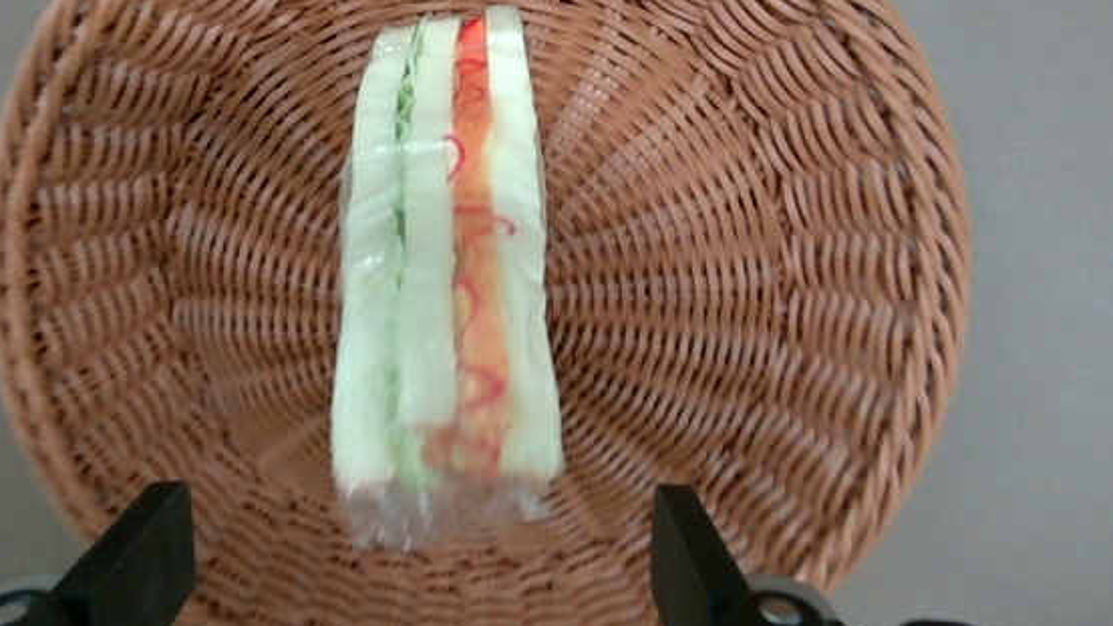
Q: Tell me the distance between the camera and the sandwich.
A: approximately 176 mm
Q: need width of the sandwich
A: approximately 48 mm
